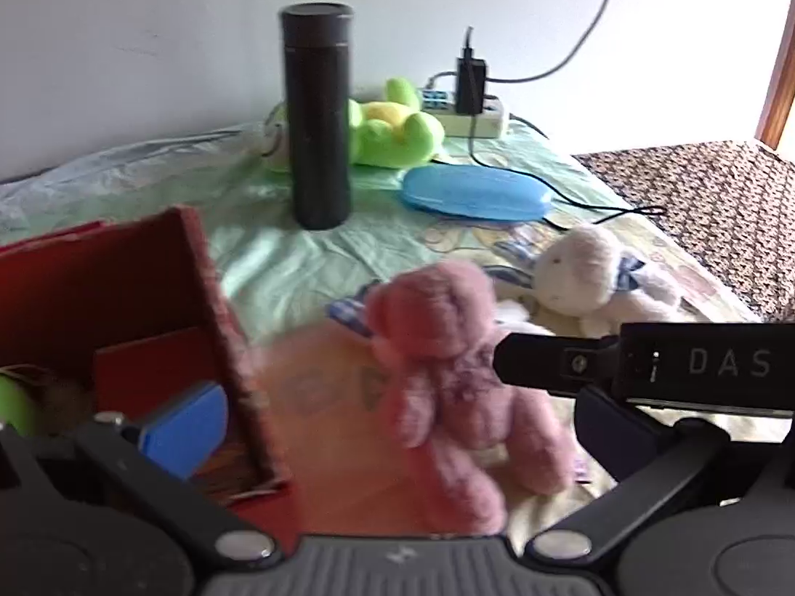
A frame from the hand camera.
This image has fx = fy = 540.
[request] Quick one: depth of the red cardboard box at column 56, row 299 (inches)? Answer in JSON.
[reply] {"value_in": 11.0}
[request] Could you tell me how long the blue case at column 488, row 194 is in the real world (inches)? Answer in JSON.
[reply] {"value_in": 6.1}
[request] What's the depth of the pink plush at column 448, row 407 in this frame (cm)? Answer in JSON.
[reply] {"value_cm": 28.3}
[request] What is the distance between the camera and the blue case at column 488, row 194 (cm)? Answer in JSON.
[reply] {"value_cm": 54.4}
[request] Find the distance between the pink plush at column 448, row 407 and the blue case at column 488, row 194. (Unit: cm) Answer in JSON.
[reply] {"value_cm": 30.4}
